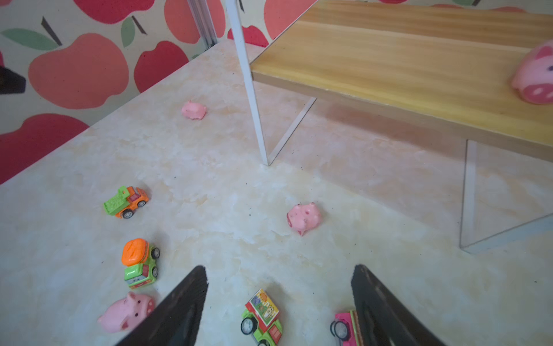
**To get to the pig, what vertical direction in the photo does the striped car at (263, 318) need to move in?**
up

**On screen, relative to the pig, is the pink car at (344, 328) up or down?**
down

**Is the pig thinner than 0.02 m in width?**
Nope.

